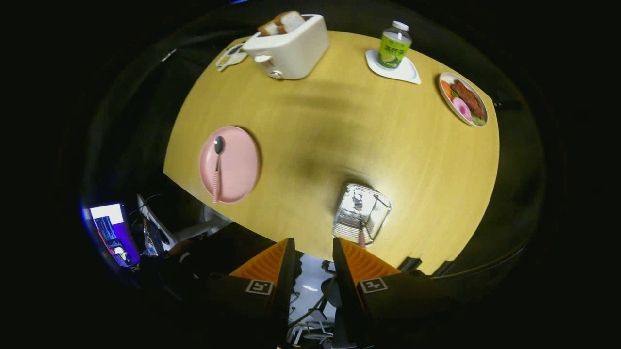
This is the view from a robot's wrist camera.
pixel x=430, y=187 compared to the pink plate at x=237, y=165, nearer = pixel x=430, y=187
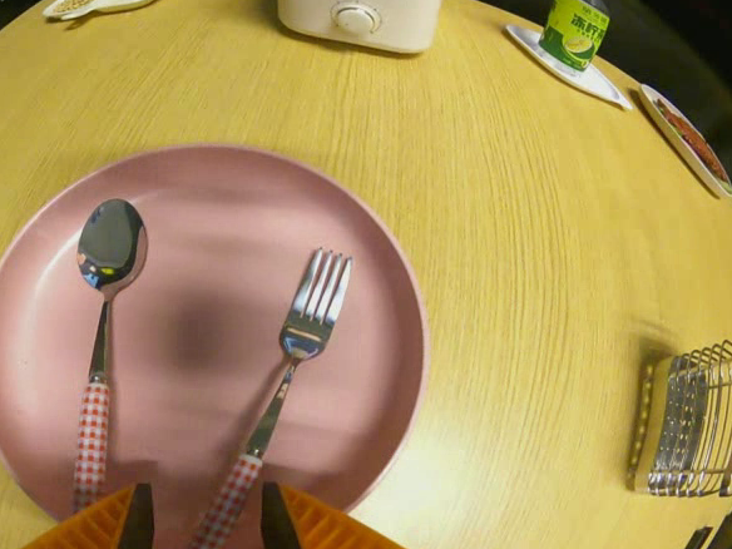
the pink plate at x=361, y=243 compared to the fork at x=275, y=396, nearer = fork
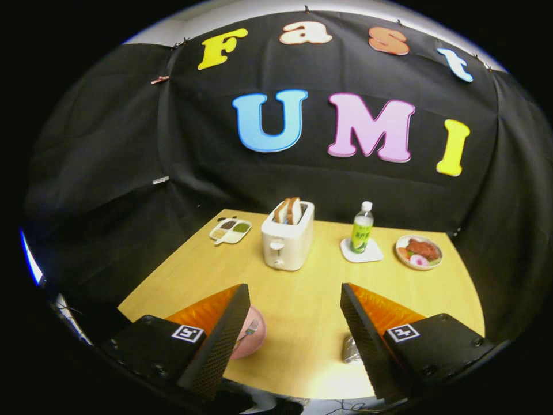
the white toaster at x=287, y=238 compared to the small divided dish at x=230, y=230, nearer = white toaster
